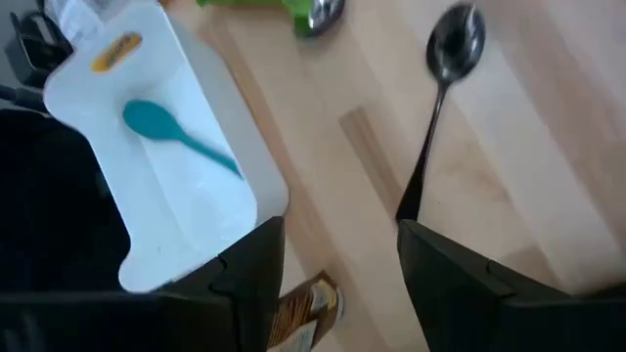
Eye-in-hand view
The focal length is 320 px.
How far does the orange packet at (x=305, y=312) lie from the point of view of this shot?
8.8in

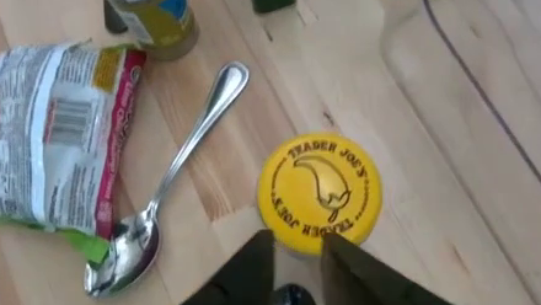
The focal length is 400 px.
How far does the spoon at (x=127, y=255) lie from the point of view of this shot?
9.4in

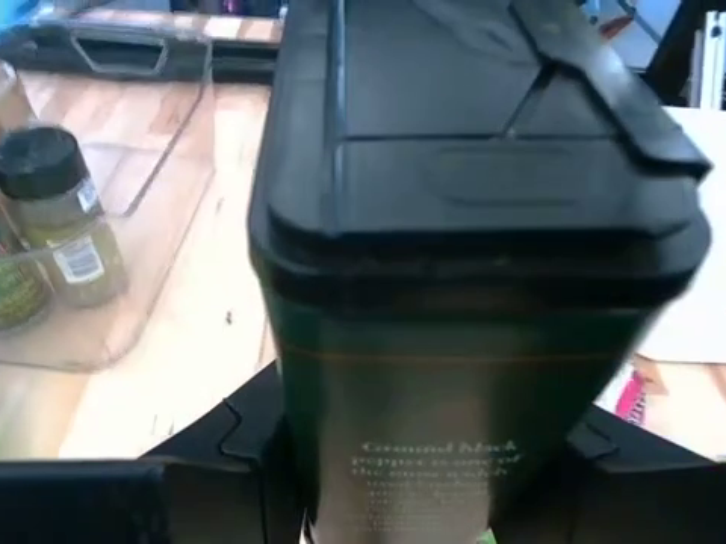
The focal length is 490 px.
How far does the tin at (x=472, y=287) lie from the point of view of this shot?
1.5in

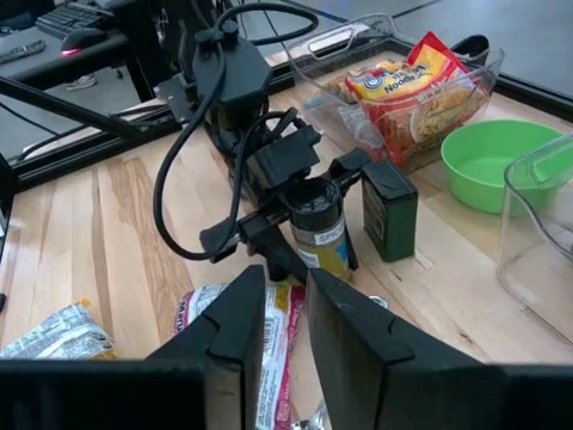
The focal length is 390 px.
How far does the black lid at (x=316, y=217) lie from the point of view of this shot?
12.1in

